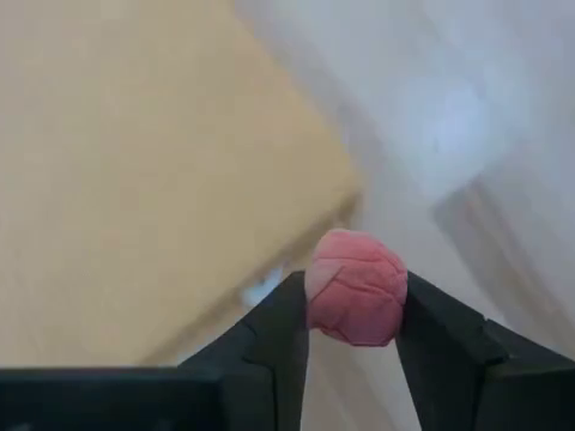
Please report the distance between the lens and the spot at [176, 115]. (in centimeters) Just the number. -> 15.6
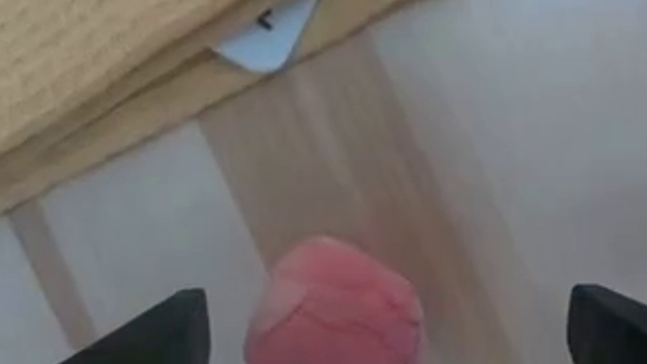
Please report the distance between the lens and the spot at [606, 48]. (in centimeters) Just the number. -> 11.8
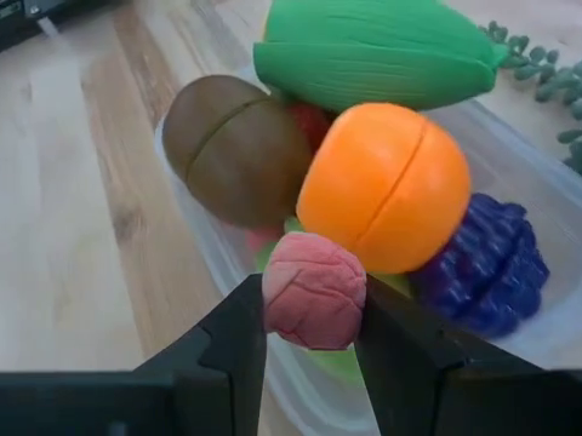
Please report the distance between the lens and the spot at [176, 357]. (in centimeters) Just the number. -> 6.1
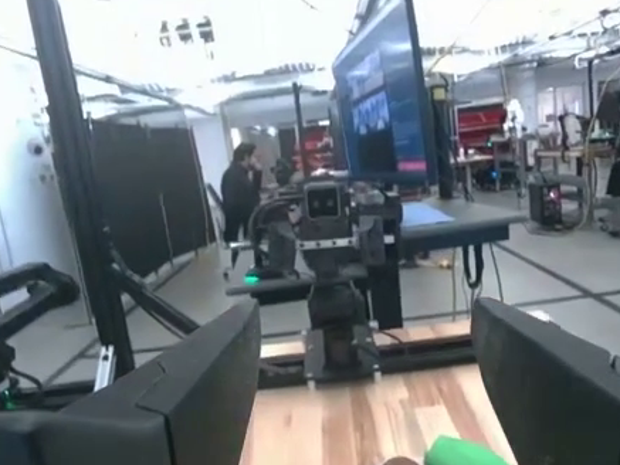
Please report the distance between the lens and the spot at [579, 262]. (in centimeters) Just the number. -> 393.1
